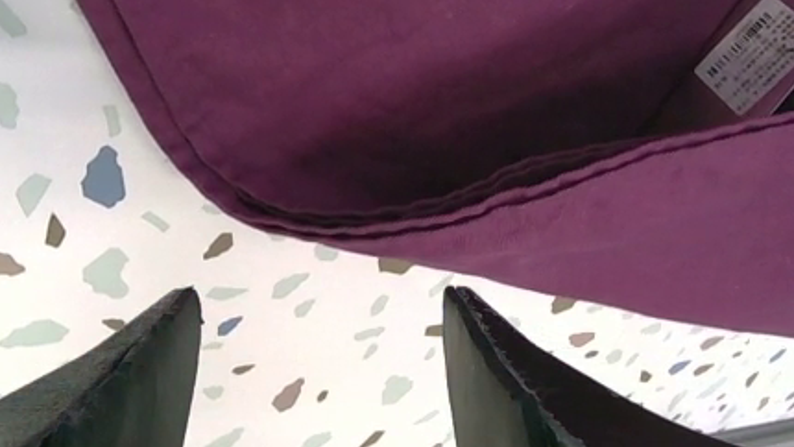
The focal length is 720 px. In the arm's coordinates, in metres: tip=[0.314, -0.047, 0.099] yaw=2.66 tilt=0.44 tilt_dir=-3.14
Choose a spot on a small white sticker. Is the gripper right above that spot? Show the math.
Small white sticker: pixel (770, 39)
Going straight down, the gripper lands at: (219, 99)
Error right in the image ≈ 0.201 m
Error up in the image ≈ -0.007 m (measured parallel to the ground, though from here the point appears above the landing spot)
Image right, in the arm's axes = (cos(yaw), sin(yaw)) = (cos(2.66), sin(2.66)) = (-0.886, 0.463)
Image up, in the arm's axes = (-sin(yaw), cos(yaw)) = (-0.463, -0.886)
Move = error right × image right + error up × image up = 0.201 × (-0.886, 0.463) + (-0.007) × (-0.463, -0.886) = (-0.175, 0.099) m
Goal = tip + move = (0.314, -0.047) + (-0.175, 0.099) = (0.139, 0.052) m
Length of the move = √((-0.175)² + 0.099²) = 0.201 m
Lined up (within 0.02 m)? 0.201 ≥ 0.02, so no
